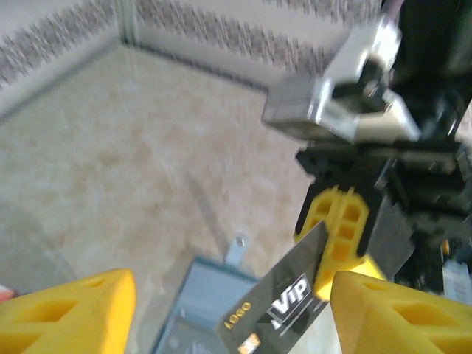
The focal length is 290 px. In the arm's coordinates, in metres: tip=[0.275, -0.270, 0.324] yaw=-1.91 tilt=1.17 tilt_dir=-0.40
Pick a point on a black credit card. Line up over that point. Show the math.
Black credit card: pixel (269, 320)
Spot straight below the gripper: (217, 327)
Offset right in the picture ≈ 0.028 m
Offset up in the picture ≈ 0.007 m
Picture right, in the arm's axes = (cos(yaw), sin(yaw)) = (cos(-1.91), sin(-1.91)) = (-0.333, -0.943)
Picture up, in the arm's axes = (-sin(yaw), cos(yaw)) = (0.943, -0.333)
Move = offset right × picture right + offset up × picture up = 0.028 × (-0.333, -0.943) + 0.007 × (0.943, -0.333) = (-0.003, -0.029) m
Goal = tip + move = (0.275, -0.270) + (-0.003, -0.029) = (0.272, -0.299) m
Distance to move = √((-0.003)² + (-0.029)²) = 0.029 m
Lined up before moving (within 0.02 m)? 0.029 ≥ 0.02, so no
